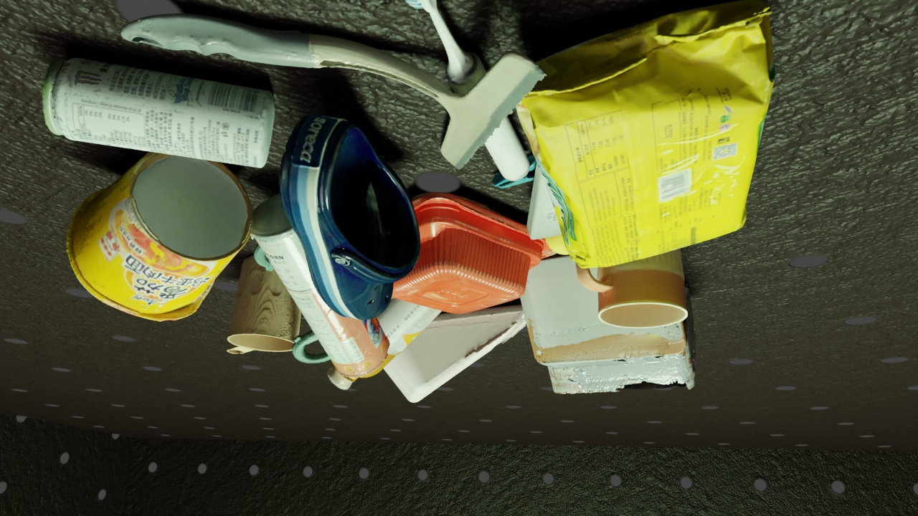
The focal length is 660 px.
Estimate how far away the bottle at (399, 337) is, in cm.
82.1
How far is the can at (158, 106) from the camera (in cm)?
47.9
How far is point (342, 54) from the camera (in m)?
0.415
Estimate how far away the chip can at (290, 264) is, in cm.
68.6
